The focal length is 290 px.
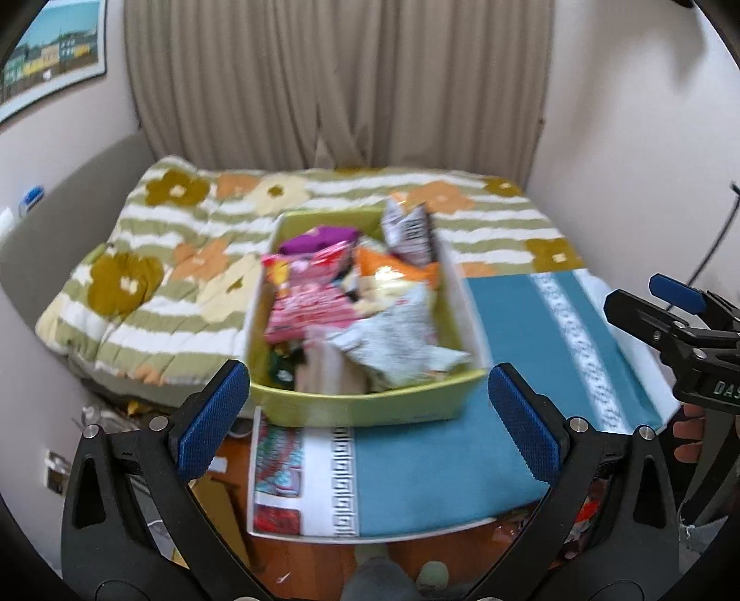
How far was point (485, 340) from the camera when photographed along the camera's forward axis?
455mm

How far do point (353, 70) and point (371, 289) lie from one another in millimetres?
1204

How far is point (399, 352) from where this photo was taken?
0.266 meters

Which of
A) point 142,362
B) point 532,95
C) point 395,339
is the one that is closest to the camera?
point 395,339

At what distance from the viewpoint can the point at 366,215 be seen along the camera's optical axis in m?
0.480

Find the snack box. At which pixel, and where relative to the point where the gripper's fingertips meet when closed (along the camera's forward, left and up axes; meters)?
(370, 407), offset (0.154, -0.002, -0.095)

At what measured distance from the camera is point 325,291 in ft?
1.091

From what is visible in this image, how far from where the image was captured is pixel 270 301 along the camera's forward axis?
1.211 ft

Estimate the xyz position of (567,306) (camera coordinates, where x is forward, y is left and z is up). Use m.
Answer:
(0.511, -0.431, -0.045)

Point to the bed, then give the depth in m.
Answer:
(185,278), 0.766 m

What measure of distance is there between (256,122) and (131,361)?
1.150m

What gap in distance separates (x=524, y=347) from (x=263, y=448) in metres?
0.446

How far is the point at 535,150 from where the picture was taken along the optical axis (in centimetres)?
132.2

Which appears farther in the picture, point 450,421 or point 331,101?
point 331,101

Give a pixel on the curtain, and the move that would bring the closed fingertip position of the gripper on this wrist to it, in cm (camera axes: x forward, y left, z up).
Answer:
(338,83), offset (87.7, 13.4, 91.1)

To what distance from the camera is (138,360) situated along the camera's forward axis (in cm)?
55.6

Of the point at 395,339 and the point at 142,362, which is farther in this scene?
the point at 142,362

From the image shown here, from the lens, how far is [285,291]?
33.2 cm

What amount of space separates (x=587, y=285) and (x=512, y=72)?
4.010 feet

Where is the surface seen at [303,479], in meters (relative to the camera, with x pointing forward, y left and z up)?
(0.289, 0.082, -0.242)
